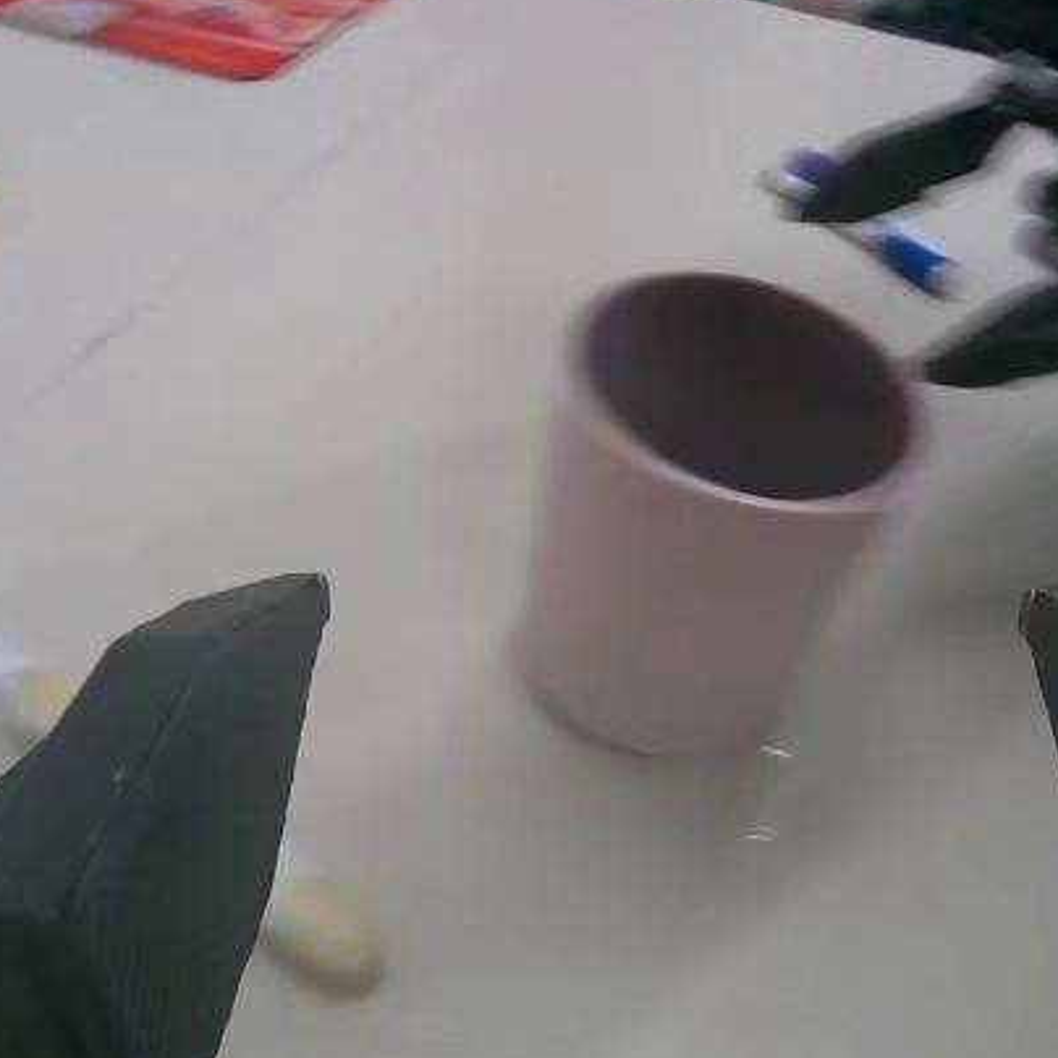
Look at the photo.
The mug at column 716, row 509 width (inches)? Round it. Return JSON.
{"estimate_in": 3}

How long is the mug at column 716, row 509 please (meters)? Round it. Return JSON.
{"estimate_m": 0.11}

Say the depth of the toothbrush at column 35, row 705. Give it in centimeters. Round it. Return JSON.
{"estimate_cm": 23}

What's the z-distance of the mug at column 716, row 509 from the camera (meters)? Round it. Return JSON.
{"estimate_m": 0.19}

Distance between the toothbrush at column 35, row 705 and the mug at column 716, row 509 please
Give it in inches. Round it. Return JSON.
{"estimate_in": 6}

